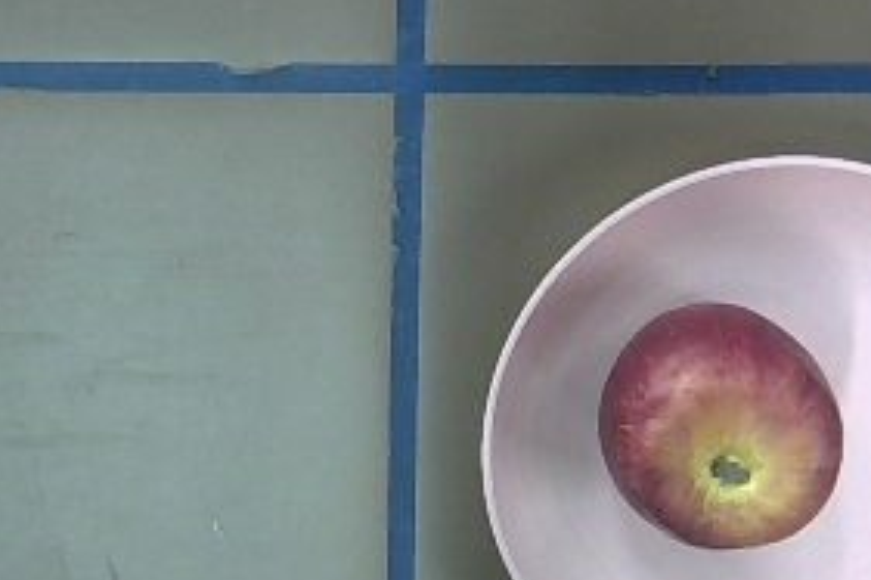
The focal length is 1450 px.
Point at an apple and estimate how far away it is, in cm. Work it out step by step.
Position in the image: (717, 410)
Edges: (610, 373), (832, 484)
Size in pixels = sqrt((832 - 610)**2 + (484 - 373)**2) = 248 px
True size ~ 7.4 cm
Depth = focal length * true size / size in pixels = 1450 * 7.4 / 248 = 43.3 cm
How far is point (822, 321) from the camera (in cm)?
49.5
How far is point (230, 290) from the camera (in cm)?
50.5
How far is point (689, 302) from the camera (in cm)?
49.5
